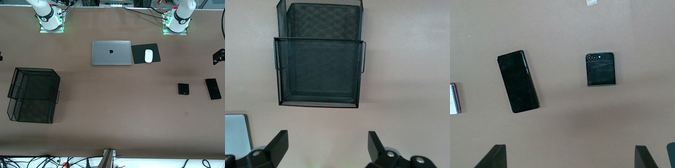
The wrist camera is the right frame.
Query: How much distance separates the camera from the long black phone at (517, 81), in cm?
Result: 56.7
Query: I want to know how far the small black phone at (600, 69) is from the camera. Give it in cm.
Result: 54.6
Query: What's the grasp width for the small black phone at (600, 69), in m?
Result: 0.070
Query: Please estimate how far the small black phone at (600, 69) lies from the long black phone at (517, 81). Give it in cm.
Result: 21.8
